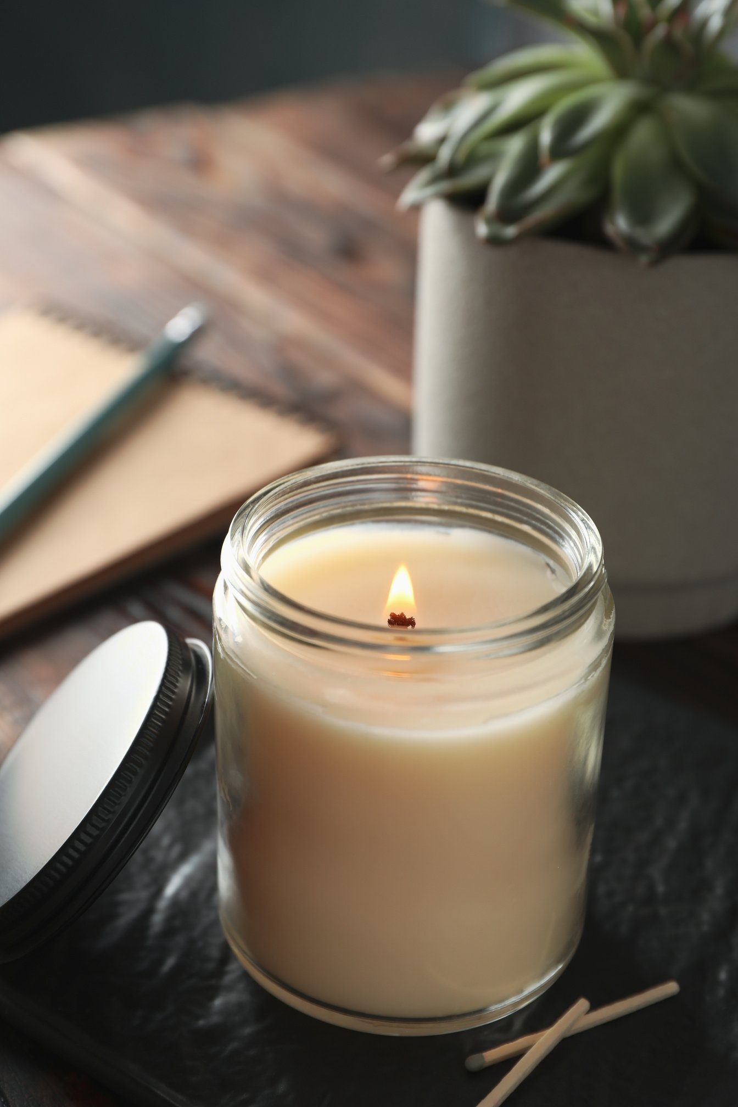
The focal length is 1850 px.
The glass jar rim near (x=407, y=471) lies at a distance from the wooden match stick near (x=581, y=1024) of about 11 cm.
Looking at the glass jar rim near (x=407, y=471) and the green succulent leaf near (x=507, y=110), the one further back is the green succulent leaf.
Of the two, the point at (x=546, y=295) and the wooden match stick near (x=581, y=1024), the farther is the point at (x=546, y=295).
